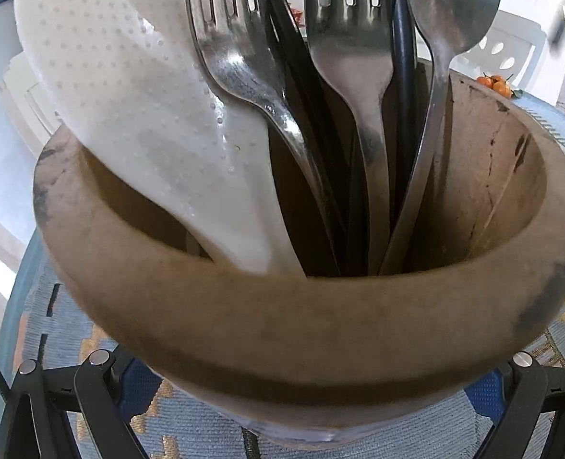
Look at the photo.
I'd like the distance from the camera to the point at (375, 12).
(A) 0.072 metres
(B) 0.331 metres
(C) 0.154 metres
=> A
Given 0.1 metres, is the point at (122, 432) nearer the camera than that?
(A) No
(B) Yes
=> B
Camera distance of the point at (391, 20)?
(A) 0.047 metres
(B) 0.073 metres
=> B
